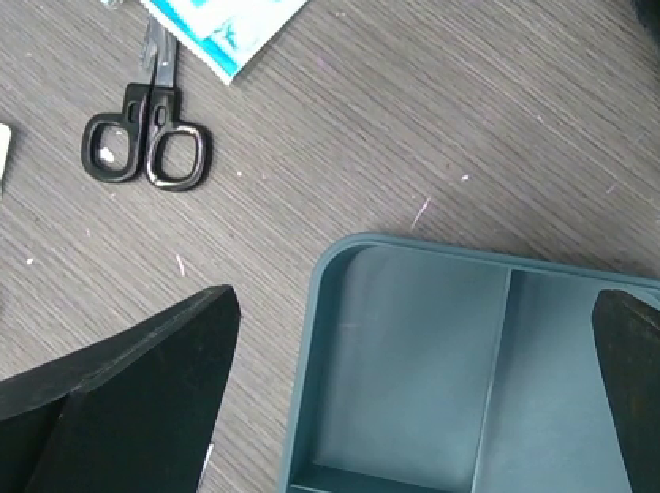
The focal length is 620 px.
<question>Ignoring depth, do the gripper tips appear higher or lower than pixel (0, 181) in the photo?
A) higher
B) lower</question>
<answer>B) lower</answer>
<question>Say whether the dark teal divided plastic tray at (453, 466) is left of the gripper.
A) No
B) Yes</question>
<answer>A) No</answer>
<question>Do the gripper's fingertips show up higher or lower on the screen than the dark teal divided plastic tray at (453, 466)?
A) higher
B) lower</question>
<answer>A) higher</answer>
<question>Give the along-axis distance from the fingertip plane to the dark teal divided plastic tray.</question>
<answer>12 millimetres</answer>
